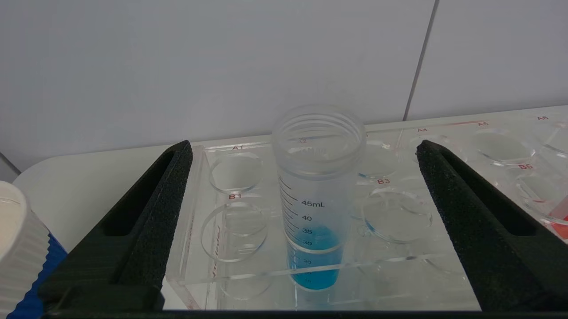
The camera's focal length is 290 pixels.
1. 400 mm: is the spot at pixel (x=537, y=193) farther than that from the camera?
no
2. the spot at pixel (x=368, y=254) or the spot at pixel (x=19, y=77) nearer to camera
The spot at pixel (x=368, y=254) is closer to the camera.
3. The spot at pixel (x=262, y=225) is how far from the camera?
The depth is 192 mm.
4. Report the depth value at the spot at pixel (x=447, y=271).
Somewhere near 180 mm.
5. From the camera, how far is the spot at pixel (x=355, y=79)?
About 263 mm.
